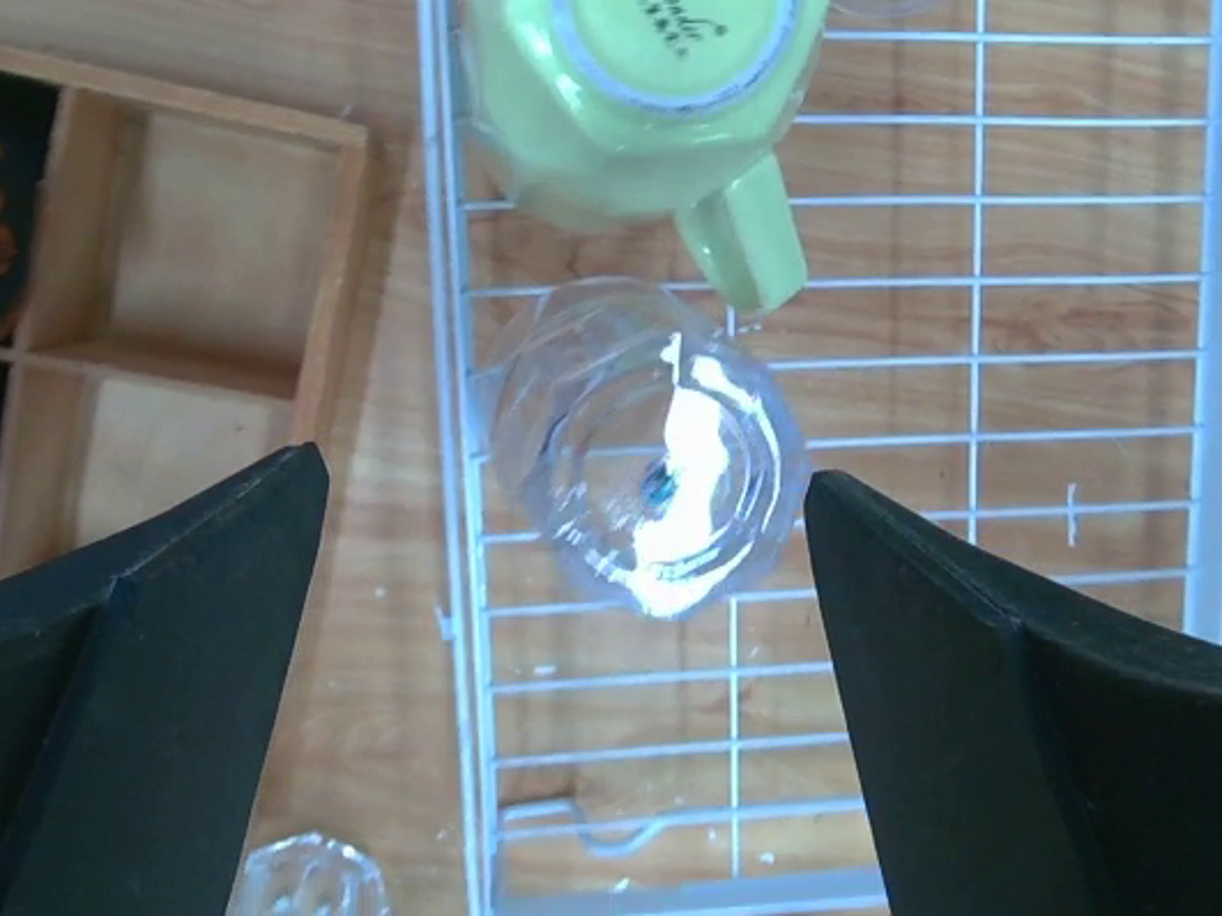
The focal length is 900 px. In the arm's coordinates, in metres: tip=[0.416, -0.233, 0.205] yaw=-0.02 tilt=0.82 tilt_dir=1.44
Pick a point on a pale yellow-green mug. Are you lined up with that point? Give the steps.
Pale yellow-green mug: at (647, 5)
Going straight down, the gripper lands at: (537, 441)
Error right in the picture ≈ 0.016 m
Error up in the picture ≈ 0.086 m
Picture right, in the arm's axes = (cos(yaw), sin(yaw)) = (cos(-0.02), sin(-0.02)) = (1.000, -0.020)
Picture up, in the arm's axes = (-sin(yaw), cos(yaw)) = (0.020, 1.000)
Move = error right * picture right + error up * picture up = 0.016 * (1.000, -0.020) + 0.086 * (0.020, 1.000) = (0.018, 0.086) m
Target = tip + move = (0.416, -0.233) + (0.018, 0.086) = (0.434, -0.147) m
Distance to move = sqrt(0.018^2 + 0.086^2) = 0.088 m
Lined up (within 0.02 m)? 0.088 >= 0.02, so no
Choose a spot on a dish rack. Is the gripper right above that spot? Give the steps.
Dish rack: at (1020, 162)
Going straight down, the gripper lands at: (537, 441)
Error right in the picture ≈ 0.192 m
Error up in the picture ≈ 0.091 m
Picture right, in the arm's axes = (cos(yaw), sin(yaw)) = (cos(-0.02), sin(-0.02)) = (1.000, -0.020)
Picture up, in the arm's axes = (-sin(yaw), cos(yaw)) = (0.020, 1.000)
Move = error right * picture right + error up * picture up = 0.192 * (1.000, -0.020) + 0.091 * (0.020, 1.000) = (0.194, 0.087) m
Target = tip + move = (0.416, -0.233) + (0.194, 0.087) = (0.610, -0.146) m
Distance to move = sqrt(0.194^2 + 0.087^2) = 0.213 m
Lined up (within 0.02 m)? 0.213 >= 0.02, so no
